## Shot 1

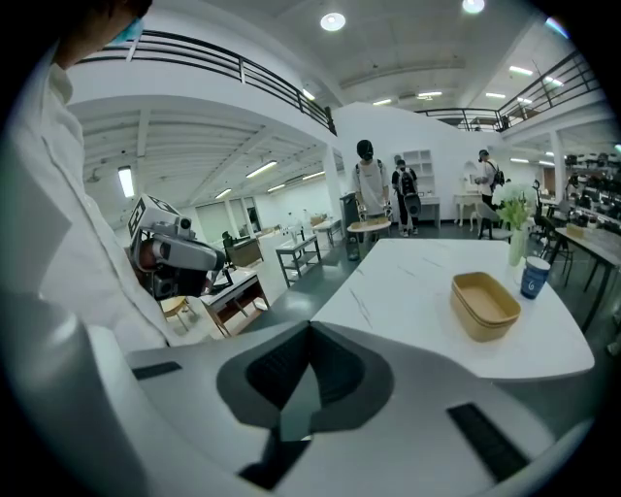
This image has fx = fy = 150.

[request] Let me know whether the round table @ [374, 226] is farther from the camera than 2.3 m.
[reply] no
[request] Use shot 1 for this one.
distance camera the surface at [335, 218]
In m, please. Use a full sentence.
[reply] In camera coordinates, the surface at [335, 218] has a depth of 3.58 m.
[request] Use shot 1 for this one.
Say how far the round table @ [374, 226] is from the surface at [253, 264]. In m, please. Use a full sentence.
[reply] In the real scene, the round table @ [374, 226] and the surface at [253, 264] are separated by 3.56 m, point to point.
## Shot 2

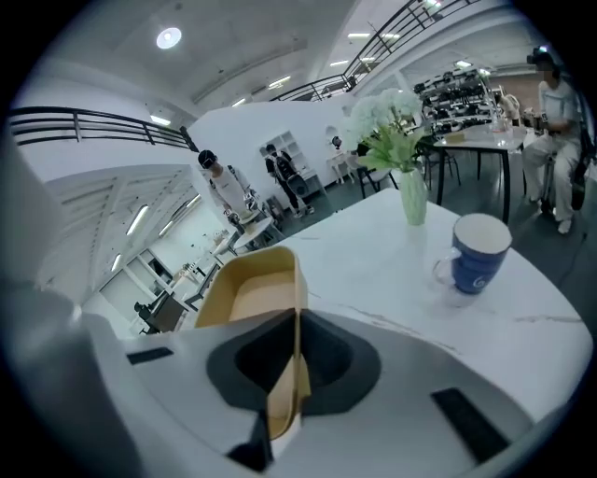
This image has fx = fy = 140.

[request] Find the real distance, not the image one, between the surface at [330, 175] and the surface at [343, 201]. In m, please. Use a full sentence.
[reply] As the crow flies, the surface at [330, 175] to the surface at [343, 201] is 1.47 m.
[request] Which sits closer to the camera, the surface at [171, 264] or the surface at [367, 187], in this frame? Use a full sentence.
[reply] Of the surface at [367, 187] and the surface at [171, 264], the one nearer the lens is the surface at [367, 187].
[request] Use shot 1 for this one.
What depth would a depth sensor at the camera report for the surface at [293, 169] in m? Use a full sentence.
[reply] The depth of the surface at [293, 169] is 4.85 m.
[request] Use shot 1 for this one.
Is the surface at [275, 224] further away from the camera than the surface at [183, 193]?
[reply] yes
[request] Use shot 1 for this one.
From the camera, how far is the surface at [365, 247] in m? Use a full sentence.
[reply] The estimated depth of the surface at [365, 247] from the camera is 2.06 m.
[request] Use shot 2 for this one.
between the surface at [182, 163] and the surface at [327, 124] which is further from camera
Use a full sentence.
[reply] Ranking the surface at [182, 163] and the surface at [327, 124] by depth, the farther comes out as the surface at [327, 124].
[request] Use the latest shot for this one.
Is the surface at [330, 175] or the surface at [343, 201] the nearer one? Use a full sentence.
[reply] Of the surface at [330, 175] and the surface at [343, 201], nearest the camera position is the surface at [343, 201].
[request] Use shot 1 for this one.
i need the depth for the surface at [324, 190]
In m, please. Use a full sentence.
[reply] The z-distance from the camera to the surface at [324, 190] is 5.13 m.
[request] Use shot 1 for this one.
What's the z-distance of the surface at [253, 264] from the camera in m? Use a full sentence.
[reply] The z-distance from the camera to the surface at [253, 264] is 4.03 m.
